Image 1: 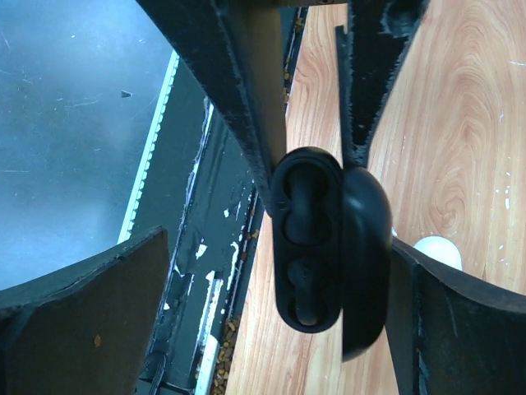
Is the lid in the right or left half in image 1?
right
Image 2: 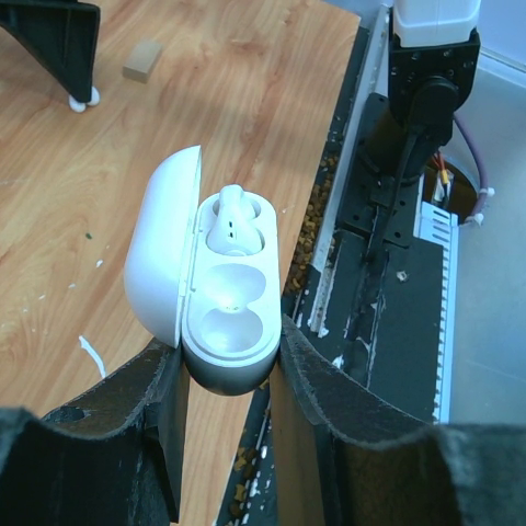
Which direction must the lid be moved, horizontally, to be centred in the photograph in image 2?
right
